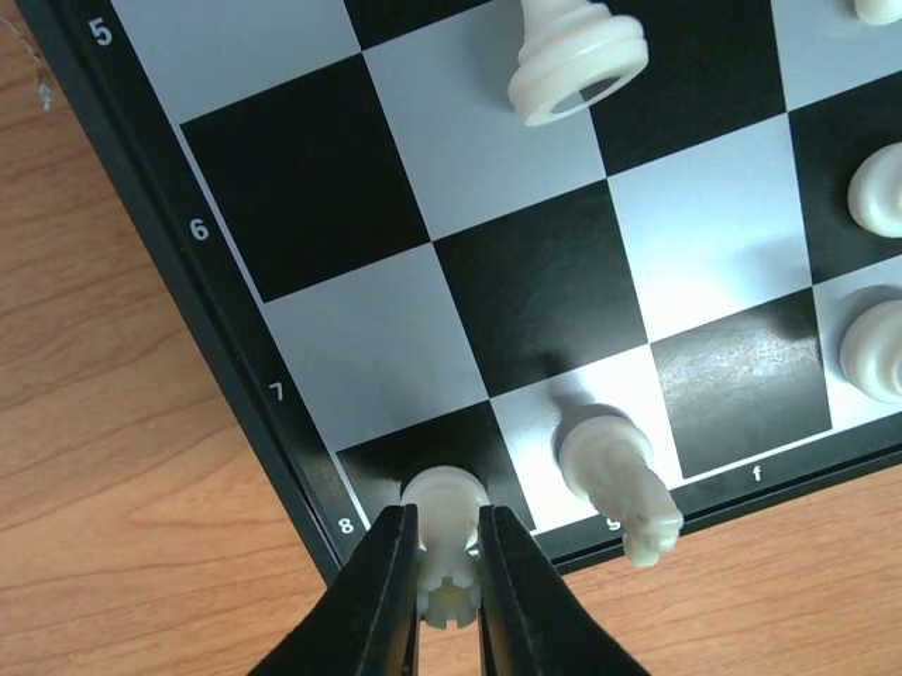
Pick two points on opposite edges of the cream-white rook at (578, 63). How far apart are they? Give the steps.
True span ≈ 1.8 cm
Edge pixels: (520, 63), (647, 63)
Apparent span = 647 - 520 = 127 px
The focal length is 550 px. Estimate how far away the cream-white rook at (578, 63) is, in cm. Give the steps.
Distance = focal length × true span / apparent span = 550 × 1.8 / 127 = 7.8 cm
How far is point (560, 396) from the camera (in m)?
0.10
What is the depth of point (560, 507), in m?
0.11
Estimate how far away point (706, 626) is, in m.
0.15
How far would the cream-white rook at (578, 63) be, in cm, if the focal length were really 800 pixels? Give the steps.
Distance = focal length × true span / apparent span = 800 × 1.8 / 127 = 11.3 cm
